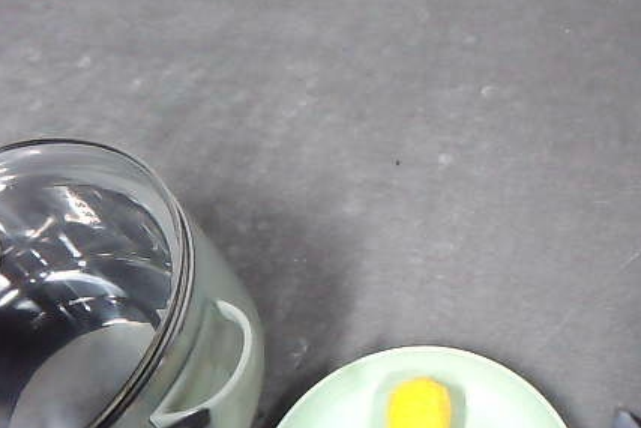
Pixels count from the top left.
> If you stood behind the camera looking the way it points, which hand would be on the side of the lid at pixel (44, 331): right or left?
A) left B) right
A)
> If the gripper swept sideways toward the lid, which of its sides, right or left, would the gripper reach last, as seen from the camera?
A) right B) left
B)
